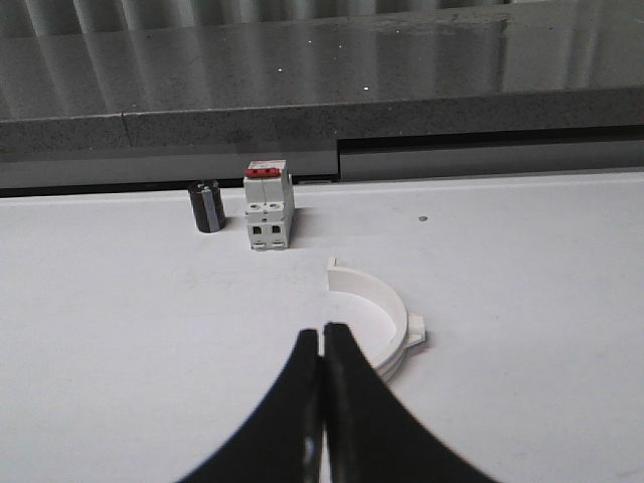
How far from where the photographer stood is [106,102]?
1.922 ft

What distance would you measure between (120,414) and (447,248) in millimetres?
293

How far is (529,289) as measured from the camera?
0.390 meters

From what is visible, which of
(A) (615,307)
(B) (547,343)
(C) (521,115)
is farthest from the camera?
(C) (521,115)

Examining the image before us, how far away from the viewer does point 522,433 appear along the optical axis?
283 millimetres

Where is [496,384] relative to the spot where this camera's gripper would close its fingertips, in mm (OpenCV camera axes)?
(109, 65, 197)

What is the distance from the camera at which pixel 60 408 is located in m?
0.324

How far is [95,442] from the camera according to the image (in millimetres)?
300

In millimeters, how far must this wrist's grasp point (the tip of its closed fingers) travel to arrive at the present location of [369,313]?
268

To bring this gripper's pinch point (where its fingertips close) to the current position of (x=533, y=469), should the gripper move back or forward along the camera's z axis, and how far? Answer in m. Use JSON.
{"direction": "forward", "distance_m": 0.147}

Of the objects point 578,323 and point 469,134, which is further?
point 469,134

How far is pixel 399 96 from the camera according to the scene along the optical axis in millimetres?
529

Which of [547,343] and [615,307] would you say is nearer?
[547,343]

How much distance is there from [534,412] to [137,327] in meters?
0.285

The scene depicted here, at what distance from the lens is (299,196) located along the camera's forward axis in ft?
1.823

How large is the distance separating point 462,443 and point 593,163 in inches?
15.87

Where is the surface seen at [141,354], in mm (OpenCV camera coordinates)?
(-129, 90, 361)

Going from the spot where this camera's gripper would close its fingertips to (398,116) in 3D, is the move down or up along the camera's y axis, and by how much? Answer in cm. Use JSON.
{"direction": "up", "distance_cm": 15.2}

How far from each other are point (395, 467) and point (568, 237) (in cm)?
44.1

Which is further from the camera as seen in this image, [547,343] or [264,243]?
[264,243]

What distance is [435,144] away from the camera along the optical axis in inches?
22.16

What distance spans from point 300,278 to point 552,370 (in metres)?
0.202

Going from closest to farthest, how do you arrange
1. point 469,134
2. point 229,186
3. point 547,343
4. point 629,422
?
point 629,422, point 547,343, point 469,134, point 229,186

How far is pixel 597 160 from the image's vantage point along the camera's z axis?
55.2 cm

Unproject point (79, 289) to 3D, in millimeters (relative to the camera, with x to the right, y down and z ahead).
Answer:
(-209, 52, 436)

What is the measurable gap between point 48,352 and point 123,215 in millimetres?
209

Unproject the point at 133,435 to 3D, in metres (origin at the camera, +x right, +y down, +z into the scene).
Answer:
(-0.112, 0.124, 0.302)
